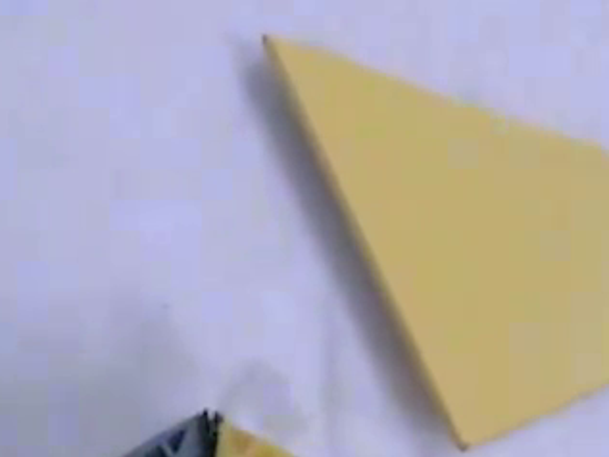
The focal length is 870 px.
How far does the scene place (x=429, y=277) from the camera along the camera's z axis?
5.04 inches

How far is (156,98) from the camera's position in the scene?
0.458 ft

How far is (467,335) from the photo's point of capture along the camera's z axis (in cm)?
12.7

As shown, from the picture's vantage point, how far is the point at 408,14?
0.459 feet

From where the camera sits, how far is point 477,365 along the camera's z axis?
127mm

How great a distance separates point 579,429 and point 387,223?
46 millimetres

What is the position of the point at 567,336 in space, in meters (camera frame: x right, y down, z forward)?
(0.038, 0.016, 0.128)

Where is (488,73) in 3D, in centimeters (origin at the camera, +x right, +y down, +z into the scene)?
(2.9, -2.4, 14.0)

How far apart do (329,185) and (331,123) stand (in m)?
0.012

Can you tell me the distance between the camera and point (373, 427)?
138 mm

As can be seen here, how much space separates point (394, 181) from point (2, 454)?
7.7 centimetres

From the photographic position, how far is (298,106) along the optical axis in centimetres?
13.3

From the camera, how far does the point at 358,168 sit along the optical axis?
0.130 metres

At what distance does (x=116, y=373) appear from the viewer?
0.138 metres

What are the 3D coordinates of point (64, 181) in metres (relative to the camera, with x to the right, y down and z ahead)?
(-0.039, -0.008, 0.139)

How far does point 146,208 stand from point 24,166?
21 mm

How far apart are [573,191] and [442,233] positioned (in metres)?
0.019

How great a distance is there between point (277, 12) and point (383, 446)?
0.233 feet
